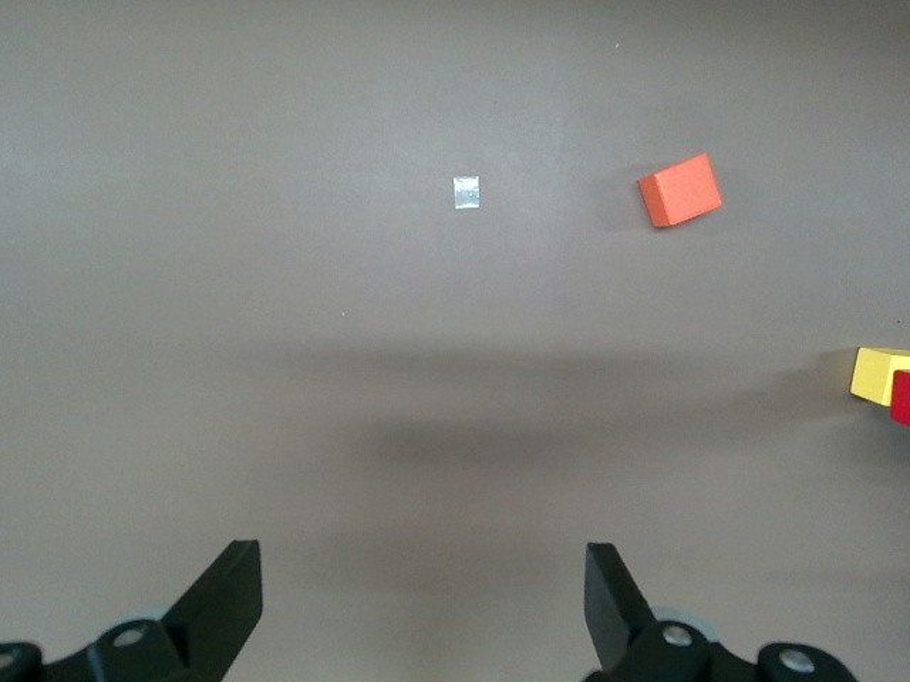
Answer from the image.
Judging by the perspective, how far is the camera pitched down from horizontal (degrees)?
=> 80 deg
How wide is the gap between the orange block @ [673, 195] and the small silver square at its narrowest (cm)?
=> 14.9 cm
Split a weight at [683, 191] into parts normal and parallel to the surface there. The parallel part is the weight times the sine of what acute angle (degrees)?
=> 2 deg
